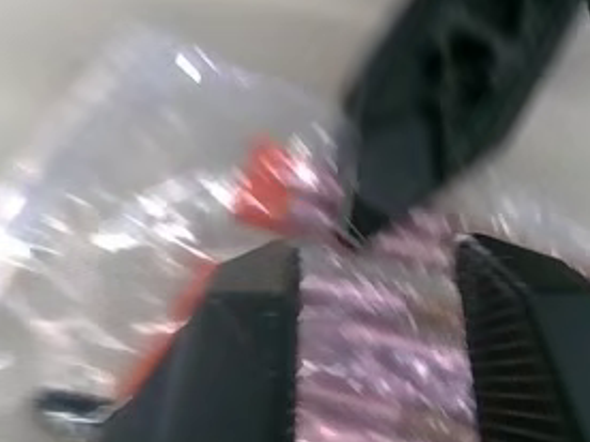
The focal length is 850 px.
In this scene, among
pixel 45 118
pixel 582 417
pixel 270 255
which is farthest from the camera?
pixel 45 118

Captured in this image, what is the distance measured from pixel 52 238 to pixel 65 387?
1.38 inches

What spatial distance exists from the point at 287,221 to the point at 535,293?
8.5 centimetres

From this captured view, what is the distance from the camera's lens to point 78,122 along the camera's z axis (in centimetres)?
19.3

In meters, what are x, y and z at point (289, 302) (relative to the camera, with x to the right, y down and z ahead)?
(-0.001, 0.007, 0.078)

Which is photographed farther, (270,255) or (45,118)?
(45,118)

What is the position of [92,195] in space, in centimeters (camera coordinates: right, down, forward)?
(-4.3, -0.6, 17.9)

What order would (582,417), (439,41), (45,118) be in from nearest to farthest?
1. (582,417)
2. (439,41)
3. (45,118)

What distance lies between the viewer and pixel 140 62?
0.681 feet

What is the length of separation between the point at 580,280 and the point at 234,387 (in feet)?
0.122

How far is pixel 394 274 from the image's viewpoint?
6.29 inches

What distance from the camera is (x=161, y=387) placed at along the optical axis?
6.9 cm

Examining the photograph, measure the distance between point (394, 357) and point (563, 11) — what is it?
68mm

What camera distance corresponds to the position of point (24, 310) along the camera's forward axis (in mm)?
159

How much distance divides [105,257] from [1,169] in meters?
0.034

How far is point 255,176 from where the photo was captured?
169 millimetres

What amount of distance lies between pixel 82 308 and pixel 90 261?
0.011 meters

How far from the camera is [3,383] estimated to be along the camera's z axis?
5.85 inches

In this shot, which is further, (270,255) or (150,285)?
(150,285)

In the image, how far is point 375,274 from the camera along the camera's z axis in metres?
0.159

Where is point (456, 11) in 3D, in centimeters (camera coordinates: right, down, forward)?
(2.8, -3.6, 14.4)

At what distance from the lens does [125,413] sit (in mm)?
69
